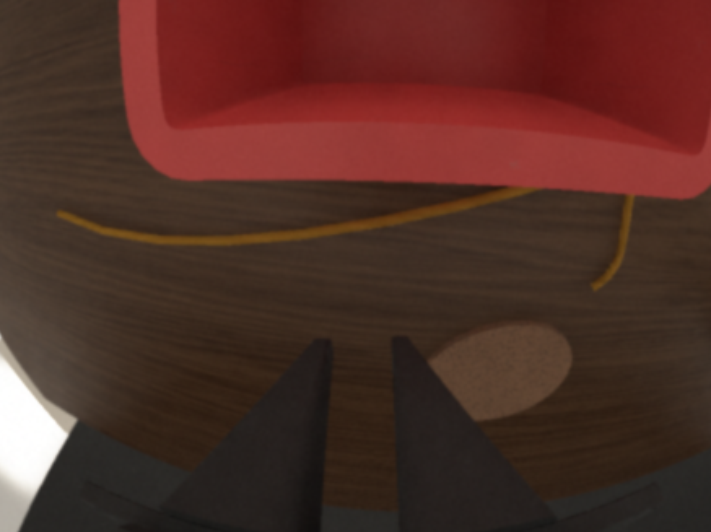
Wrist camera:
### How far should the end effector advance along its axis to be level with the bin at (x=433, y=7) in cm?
4.4 cm

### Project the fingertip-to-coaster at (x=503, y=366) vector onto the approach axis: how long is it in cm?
4.2 cm

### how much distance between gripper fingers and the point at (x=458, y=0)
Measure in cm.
12.0 cm

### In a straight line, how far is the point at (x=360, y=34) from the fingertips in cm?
10.4 cm

